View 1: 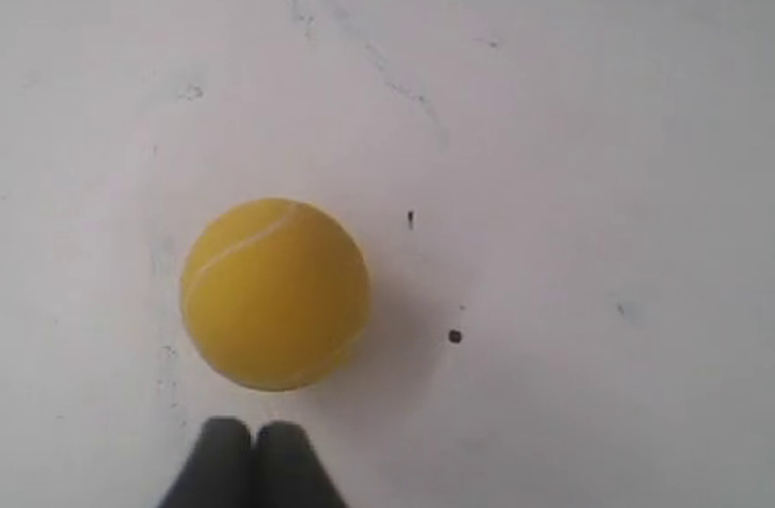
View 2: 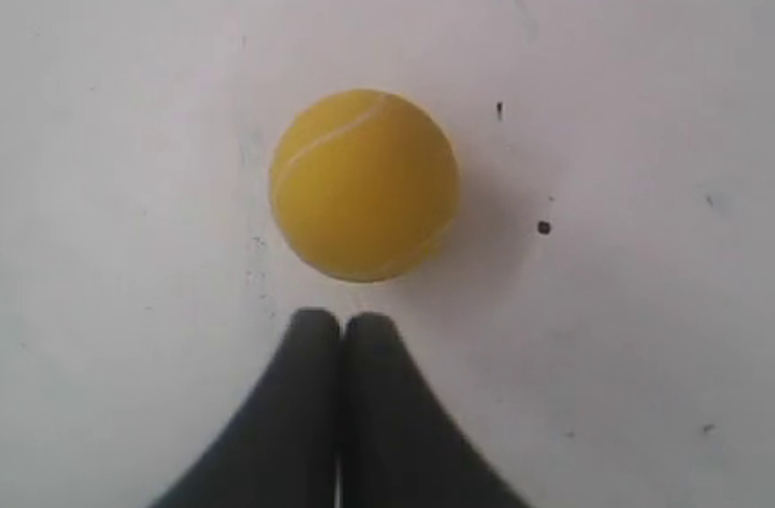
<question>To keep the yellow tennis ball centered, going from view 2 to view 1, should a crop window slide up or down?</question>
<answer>Down.</answer>
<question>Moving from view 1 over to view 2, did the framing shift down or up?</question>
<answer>Down.</answer>
